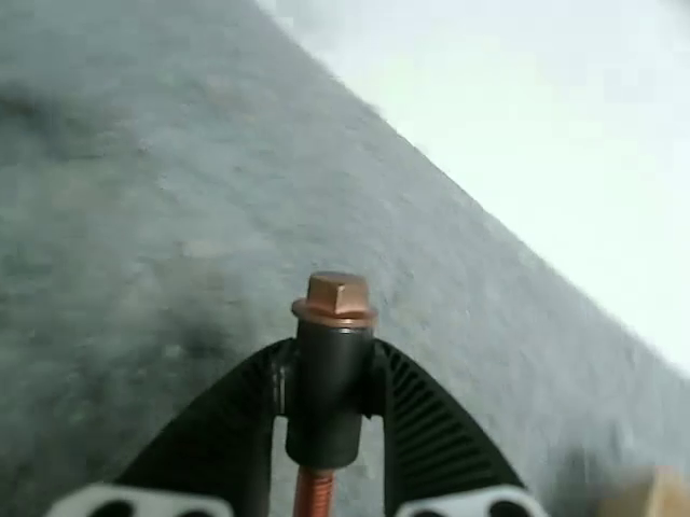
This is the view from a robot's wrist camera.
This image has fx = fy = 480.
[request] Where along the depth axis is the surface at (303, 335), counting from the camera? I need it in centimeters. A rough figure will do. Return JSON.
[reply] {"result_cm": 12}
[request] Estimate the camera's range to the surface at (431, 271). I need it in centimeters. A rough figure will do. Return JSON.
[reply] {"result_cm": 32}
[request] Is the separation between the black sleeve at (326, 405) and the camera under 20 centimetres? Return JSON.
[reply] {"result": true}
